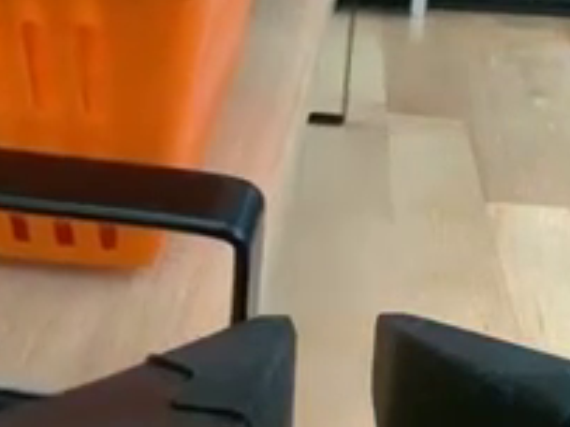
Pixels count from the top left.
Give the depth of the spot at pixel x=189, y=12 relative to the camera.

20.1 centimeters

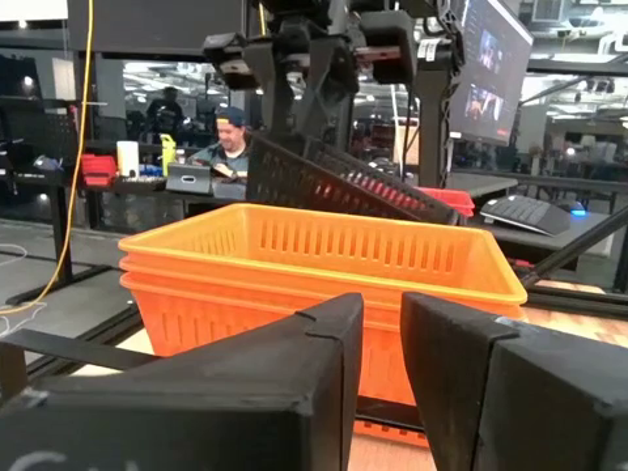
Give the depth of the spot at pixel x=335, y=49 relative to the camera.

34.0 centimeters

